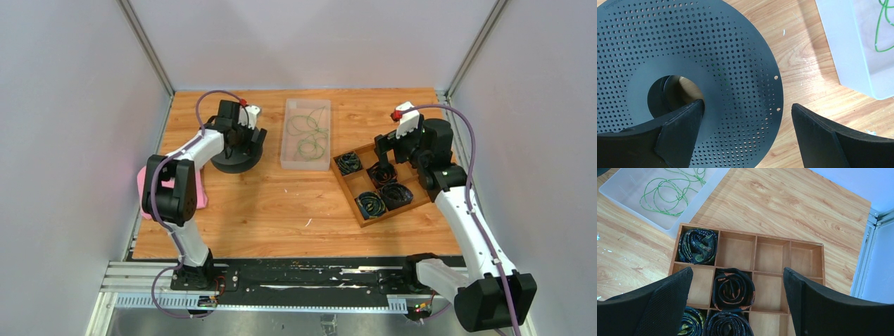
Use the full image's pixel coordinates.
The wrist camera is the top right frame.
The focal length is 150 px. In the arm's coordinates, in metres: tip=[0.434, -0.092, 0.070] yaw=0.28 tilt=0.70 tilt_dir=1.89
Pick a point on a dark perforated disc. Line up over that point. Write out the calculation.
Dark perforated disc: pixel (702, 45)
Spot straight below the gripper: (747, 104)
Offset right in the picture ≈ -0.039 m
Offset up in the picture ≈ 0.054 m
Picture right, in the arm's axes = (cos(yaw), sin(yaw)) = (cos(0.28), sin(0.28)) = (0.961, 0.276)
Picture up, in the arm's axes = (-sin(yaw), cos(yaw)) = (-0.276, 0.961)
Move = offset right · picture right + offset up · picture up = -0.039 · (0.961, 0.276) + 0.054 · (-0.276, 0.961) = (-0.052, 0.041) m
New position = tip + move = (0.434, -0.092) + (-0.052, 0.041) = (0.382, -0.051) m
Length of the move = √((-0.052)² + 0.041²) = 0.066 m
Lined up to begin with (within 0.02 m)? 0.066 ≥ 0.02, so no
